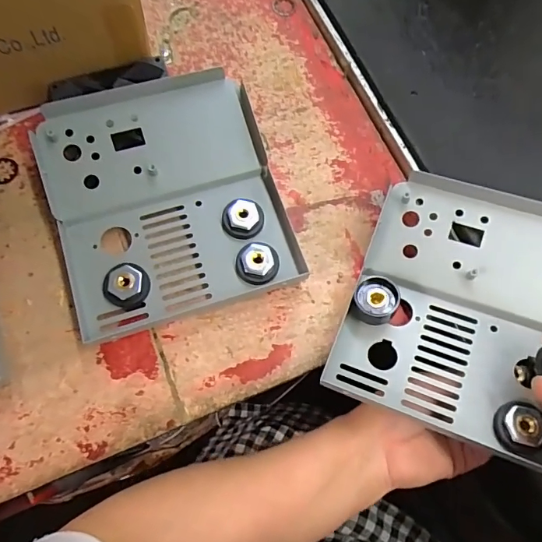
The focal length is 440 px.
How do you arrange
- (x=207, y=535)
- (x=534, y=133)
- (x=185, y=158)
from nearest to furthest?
(x=207, y=535) → (x=185, y=158) → (x=534, y=133)

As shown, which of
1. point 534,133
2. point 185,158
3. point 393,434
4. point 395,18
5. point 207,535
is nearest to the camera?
point 207,535

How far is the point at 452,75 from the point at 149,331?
336 millimetres

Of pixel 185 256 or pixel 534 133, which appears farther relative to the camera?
pixel 534 133

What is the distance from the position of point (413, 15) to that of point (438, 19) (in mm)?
24

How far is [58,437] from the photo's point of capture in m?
0.283

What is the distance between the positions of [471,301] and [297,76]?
24.2 cm

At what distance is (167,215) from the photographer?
33.3 cm

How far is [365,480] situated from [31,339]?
9.43 inches

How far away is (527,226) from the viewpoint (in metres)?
0.316

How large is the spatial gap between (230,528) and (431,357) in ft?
0.546

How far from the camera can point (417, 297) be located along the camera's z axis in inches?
12.58

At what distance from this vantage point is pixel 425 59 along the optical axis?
0.397m

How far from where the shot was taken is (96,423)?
288mm

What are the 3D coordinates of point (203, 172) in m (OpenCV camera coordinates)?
(-0.050, -0.074, 0.333)

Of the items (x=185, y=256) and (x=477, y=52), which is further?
(x=477, y=52)

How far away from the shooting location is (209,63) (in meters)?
0.397

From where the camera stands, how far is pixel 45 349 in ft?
0.967

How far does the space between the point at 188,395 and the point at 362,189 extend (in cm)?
20.7

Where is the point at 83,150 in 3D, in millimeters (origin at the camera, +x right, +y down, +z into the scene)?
(-134, -86, 319)

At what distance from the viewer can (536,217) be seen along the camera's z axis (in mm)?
317

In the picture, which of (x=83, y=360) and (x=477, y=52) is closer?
(x=83, y=360)

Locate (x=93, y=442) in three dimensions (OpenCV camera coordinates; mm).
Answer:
(-113, 110, 285)
